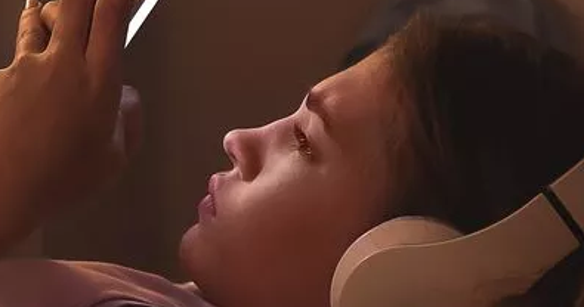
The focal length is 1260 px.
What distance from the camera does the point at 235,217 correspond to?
835mm

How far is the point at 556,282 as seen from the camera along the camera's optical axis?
75 cm

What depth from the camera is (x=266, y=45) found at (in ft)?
6.52

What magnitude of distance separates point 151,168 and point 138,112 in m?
1.11

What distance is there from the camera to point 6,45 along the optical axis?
169 centimetres

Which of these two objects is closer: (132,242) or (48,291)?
(48,291)

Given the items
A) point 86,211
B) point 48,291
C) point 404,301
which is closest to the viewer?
point 404,301

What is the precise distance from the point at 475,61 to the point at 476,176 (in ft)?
0.27

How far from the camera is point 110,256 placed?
1.96 m

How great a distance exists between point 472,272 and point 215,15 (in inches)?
52.3

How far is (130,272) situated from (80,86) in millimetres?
272

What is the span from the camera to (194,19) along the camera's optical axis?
202 cm

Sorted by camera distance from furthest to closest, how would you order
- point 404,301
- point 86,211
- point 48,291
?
point 86,211 → point 48,291 → point 404,301

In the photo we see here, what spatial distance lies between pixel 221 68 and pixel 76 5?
1.22 metres

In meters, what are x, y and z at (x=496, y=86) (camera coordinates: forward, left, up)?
(0.79, -0.13, 0.04)

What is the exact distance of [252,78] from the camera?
2.00m

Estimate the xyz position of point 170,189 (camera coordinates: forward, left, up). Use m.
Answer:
(2.07, 0.20, -0.06)

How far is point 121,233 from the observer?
6.54 feet

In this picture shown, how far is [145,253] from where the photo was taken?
2069mm

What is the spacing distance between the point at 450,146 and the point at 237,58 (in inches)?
49.3

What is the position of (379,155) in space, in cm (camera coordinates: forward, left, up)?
(80, -5, 0)

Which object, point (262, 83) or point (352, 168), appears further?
point (262, 83)

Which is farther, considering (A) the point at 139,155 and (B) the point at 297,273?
(A) the point at 139,155
